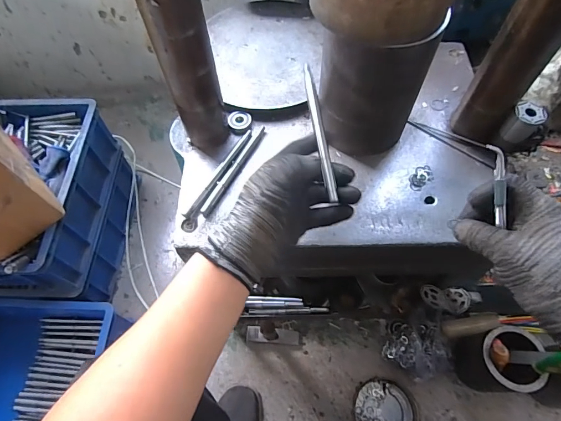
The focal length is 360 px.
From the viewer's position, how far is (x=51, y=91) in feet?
3.923

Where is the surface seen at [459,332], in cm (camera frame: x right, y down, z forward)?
(38.5, 26.2, 78.3)

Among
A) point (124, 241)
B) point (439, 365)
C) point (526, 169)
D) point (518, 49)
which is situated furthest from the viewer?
point (124, 241)

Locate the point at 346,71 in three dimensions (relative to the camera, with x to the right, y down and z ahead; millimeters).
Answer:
(75, -157, 409)

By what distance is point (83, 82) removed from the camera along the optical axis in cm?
115.7

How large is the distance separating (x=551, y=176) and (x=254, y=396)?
0.684 m

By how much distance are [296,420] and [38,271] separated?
22.69 inches

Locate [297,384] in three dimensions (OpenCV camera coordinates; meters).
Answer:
(0.035, 0.376, 0.785)

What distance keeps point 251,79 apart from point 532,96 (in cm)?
47.4

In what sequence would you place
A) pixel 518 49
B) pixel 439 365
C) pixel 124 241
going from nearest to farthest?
pixel 518 49 < pixel 439 365 < pixel 124 241

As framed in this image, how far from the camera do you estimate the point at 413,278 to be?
732 millimetres

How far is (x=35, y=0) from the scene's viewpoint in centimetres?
94.1

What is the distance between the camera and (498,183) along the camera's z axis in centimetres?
33.5

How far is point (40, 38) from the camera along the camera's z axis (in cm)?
103.4

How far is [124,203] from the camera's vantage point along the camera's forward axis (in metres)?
0.935

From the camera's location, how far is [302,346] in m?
0.815

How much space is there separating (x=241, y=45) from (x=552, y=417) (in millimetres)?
951

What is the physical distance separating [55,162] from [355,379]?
777 millimetres

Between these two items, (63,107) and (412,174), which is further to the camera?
(63,107)

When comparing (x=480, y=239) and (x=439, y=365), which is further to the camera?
(x=439, y=365)

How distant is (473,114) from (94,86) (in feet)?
3.682

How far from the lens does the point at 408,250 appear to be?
73.2cm

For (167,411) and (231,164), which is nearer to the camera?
(167,411)
